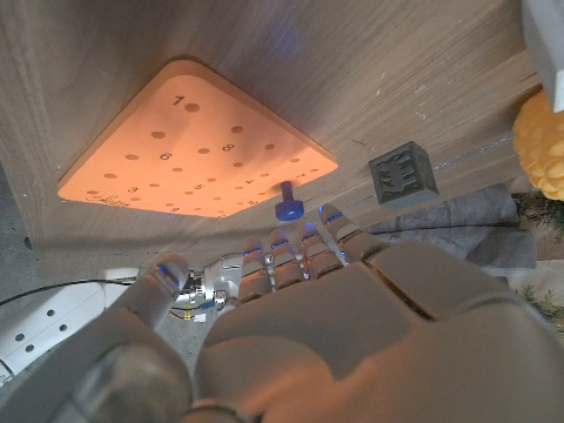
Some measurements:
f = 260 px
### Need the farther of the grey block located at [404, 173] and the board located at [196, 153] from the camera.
the grey block

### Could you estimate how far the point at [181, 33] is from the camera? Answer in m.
around 0.136 metres

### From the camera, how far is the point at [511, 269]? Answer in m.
around 0.498 metres

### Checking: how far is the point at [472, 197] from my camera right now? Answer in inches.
around 22.4 inches

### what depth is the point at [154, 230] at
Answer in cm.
around 45.5 centimetres

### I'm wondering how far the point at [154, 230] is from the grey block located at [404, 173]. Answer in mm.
around 398 millimetres

